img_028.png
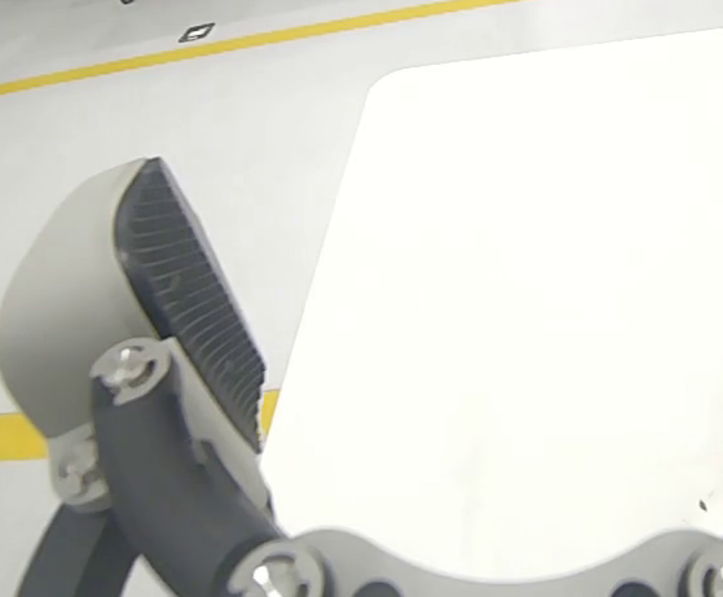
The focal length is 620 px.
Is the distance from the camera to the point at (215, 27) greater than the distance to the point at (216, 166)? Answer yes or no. Yes.
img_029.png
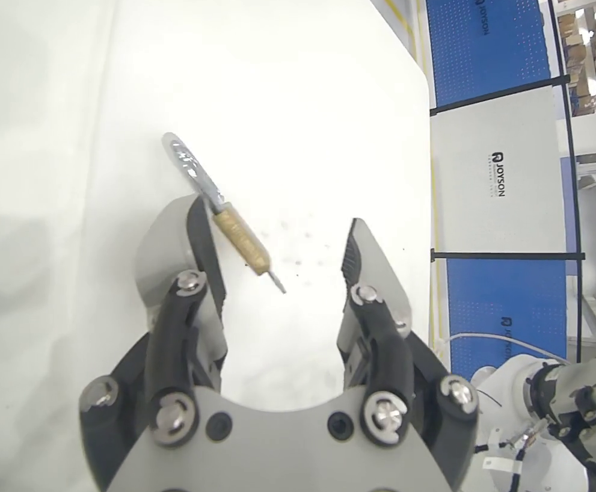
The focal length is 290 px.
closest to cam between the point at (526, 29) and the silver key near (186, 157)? The silver key near (186, 157).
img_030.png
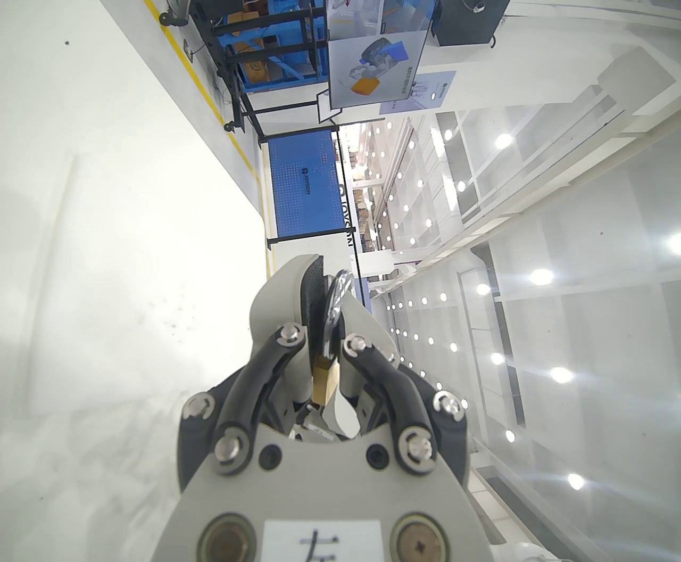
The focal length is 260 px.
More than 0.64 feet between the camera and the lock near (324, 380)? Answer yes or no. No.
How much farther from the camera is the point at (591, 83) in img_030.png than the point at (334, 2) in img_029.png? 7.6 feet.
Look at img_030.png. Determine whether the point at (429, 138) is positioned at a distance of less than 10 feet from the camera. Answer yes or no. No.
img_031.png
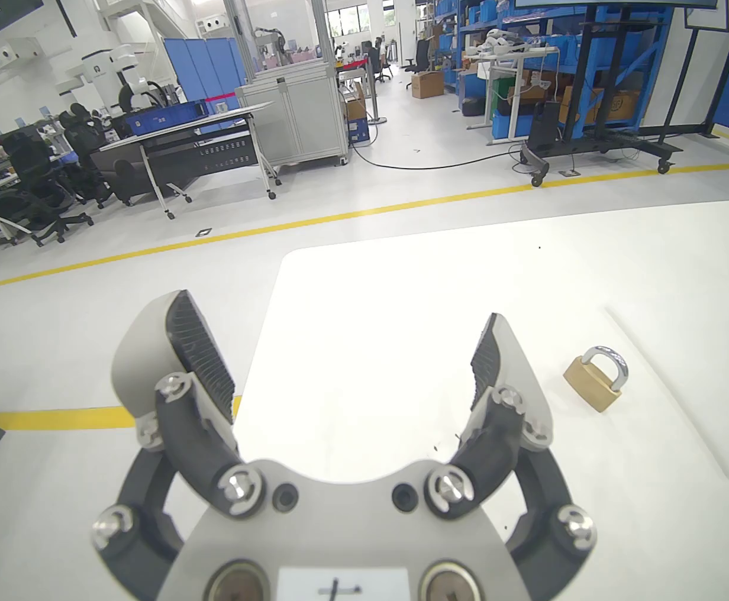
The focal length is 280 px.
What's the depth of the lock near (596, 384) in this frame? 0.8 feet.
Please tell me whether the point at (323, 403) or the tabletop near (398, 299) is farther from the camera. The tabletop near (398, 299).
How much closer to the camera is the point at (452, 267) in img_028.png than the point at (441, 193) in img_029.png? 8.0 feet.
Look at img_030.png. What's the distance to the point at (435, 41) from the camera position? 7.5 feet.
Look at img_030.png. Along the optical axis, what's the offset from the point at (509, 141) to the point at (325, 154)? -4.2 feet.
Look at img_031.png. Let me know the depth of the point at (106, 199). 10.5 feet.
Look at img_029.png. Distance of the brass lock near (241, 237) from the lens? 0.5 feet.
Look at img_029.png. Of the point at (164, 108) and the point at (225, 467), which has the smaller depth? The point at (225, 467).
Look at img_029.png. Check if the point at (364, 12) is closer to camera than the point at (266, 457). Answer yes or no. No.
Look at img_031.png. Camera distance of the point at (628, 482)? 0.7 feet.
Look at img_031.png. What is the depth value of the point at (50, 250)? 8.2 feet.
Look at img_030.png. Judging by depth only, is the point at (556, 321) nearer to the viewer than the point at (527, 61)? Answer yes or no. No.
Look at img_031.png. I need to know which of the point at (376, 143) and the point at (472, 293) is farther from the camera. The point at (376, 143).
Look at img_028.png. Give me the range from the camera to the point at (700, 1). 4.9 feet.
